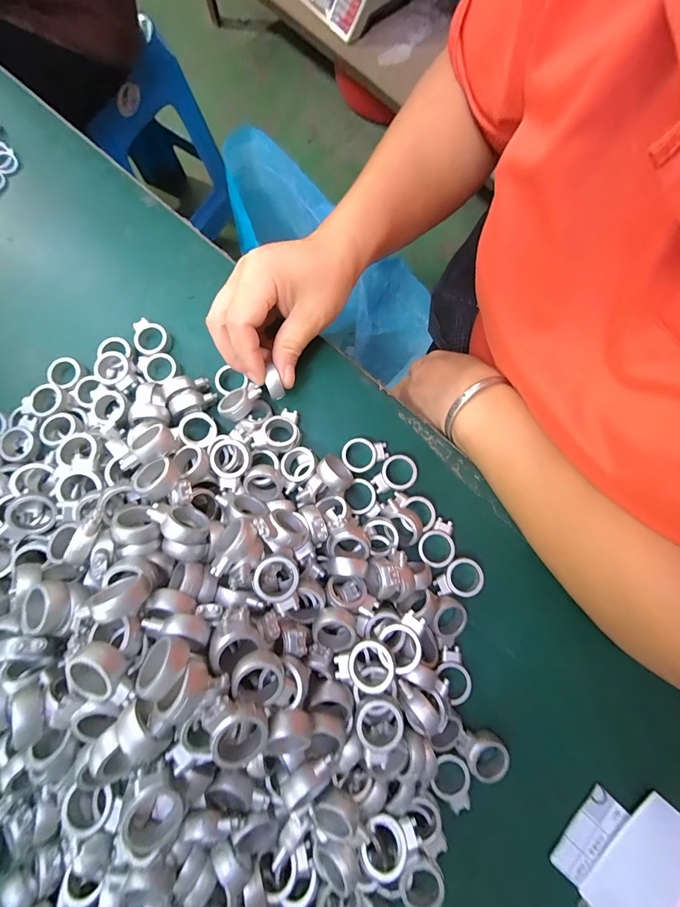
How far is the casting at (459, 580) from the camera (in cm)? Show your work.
Endpoints: (434, 582), (484, 582)
Physical size: about 3.5 cm
Apparent size = 484 - 434 = 50 px
Focal length: about 360 px
Depth = focal length * physical size / apparent size = 360 * 3.5 / 50 = 25.2 cm
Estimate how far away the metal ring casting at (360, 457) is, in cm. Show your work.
Endpoints: (340, 455), (389, 455)
Physical size: about 3.6 cm
Apparent size = 389 - 340 = 49 px
Depth = focal length * physical size / apparent size = 360 * 3.6 / 49 = 26.4 cm
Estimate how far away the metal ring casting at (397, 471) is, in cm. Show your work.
Endpoints: (373, 477), (417, 477)
Physical size: about 3.3 cm
Apparent size = 417 - 373 = 44 px
Depth = focal length * physical size / apparent size = 360 * 3.3 / 44 = 27.0 cm
